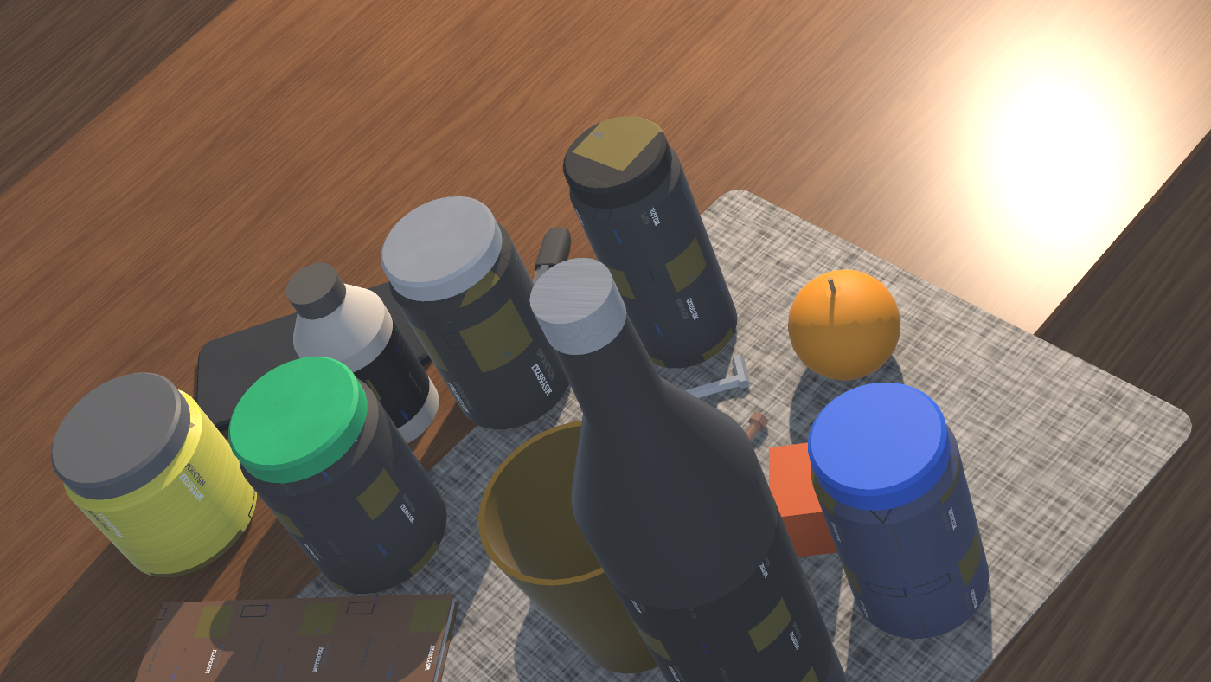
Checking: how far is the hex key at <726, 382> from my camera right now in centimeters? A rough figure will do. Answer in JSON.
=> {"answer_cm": 91}
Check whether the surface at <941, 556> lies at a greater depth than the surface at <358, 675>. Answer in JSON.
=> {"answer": false}
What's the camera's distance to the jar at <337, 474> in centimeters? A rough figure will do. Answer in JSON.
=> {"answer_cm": 82}
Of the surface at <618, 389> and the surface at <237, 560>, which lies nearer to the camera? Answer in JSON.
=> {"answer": "surface at <618, 389>"}
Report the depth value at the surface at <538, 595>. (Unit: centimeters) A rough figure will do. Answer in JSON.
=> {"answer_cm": 75}
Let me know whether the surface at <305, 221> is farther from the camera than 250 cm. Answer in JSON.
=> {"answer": false}
